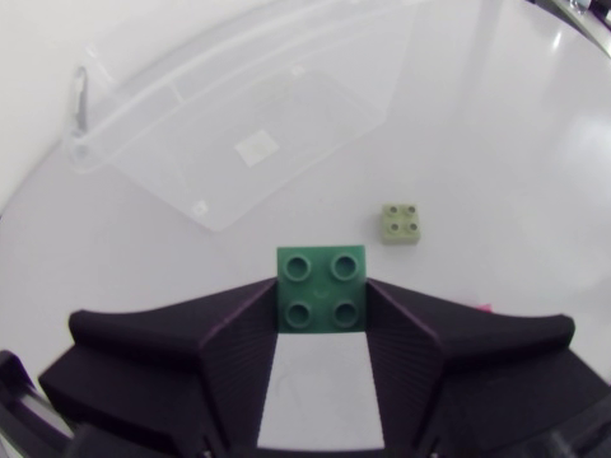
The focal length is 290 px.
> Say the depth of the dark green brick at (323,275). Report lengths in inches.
About 3.8 in.
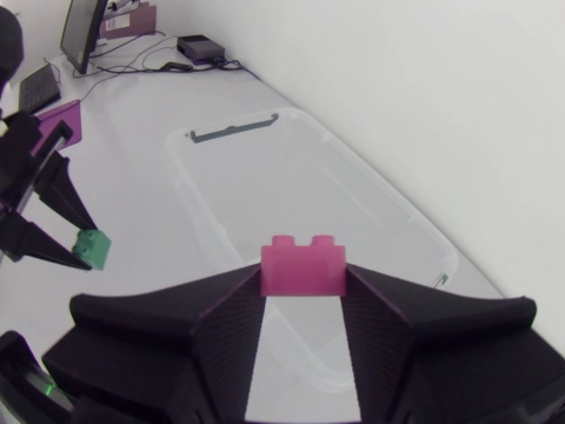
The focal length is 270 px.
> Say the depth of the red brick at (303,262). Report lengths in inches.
About 3.9 in.
